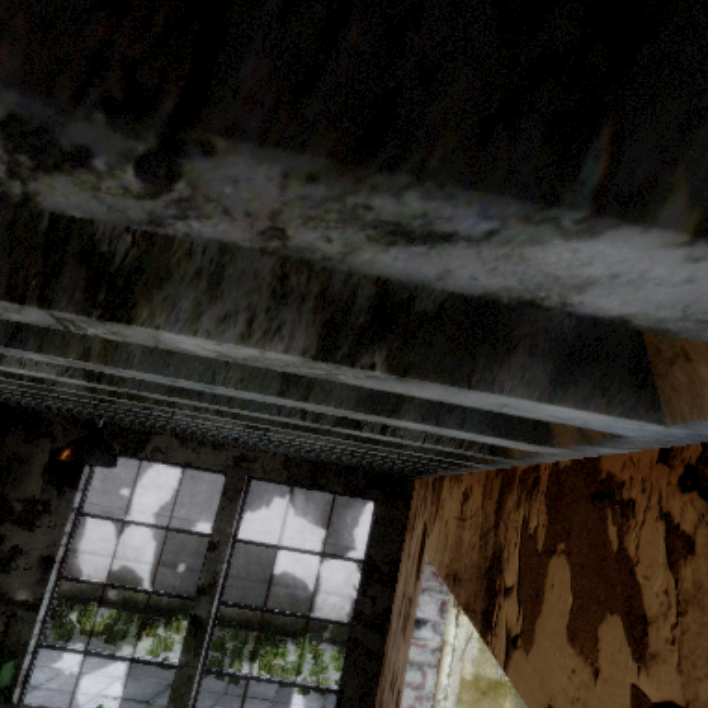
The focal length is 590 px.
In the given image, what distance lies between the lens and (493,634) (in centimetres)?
192

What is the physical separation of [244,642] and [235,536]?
9.22 metres

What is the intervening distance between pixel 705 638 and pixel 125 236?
919mm

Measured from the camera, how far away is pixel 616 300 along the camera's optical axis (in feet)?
1.20

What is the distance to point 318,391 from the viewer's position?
1.31 meters

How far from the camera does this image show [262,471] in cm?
802

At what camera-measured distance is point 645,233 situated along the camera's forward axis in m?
0.28

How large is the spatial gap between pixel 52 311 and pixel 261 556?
696 inches

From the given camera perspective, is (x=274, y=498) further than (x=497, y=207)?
Yes

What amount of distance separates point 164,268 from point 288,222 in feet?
1.59

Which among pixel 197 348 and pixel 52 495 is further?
pixel 52 495

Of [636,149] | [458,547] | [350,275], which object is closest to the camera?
[636,149]

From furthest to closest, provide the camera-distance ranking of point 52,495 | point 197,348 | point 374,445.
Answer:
point 52,495, point 374,445, point 197,348

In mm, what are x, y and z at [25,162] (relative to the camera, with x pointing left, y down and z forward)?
(184, -110, 373)

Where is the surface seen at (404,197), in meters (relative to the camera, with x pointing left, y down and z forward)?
(-0.03, -0.08, 0.30)

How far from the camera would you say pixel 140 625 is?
15.9 metres

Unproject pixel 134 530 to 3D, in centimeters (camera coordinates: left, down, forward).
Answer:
(591, 489, 1777)

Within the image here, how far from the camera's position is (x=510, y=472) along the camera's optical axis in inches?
83.5

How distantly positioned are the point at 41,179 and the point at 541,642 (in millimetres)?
1453

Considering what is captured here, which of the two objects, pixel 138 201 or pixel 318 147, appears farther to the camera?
pixel 138 201

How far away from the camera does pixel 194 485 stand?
1794cm

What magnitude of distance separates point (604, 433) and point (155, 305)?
28.8 inches

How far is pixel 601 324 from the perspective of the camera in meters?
0.75
